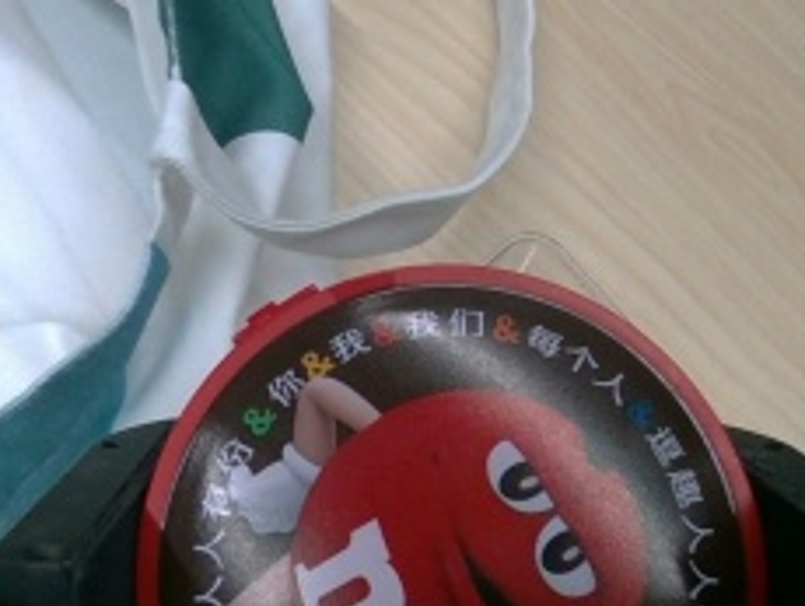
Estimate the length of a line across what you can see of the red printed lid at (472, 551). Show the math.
Real size ~ 6.1 cm
Endpoints: (141, 551), (757, 551)
Size in pixels = 757 - 141 = 616 px
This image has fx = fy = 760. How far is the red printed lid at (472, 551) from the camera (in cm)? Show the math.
Depth = focal length * real size / size in pixels = 760 * 6.1 / 616 = 7.5 cm
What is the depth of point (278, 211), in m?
0.22
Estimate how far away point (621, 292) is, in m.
0.30
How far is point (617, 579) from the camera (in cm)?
7.4
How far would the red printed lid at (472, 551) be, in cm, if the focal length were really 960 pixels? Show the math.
Depth = focal length * real size / size in pixels = 960 * 6.1 / 616 = 9.5 cm
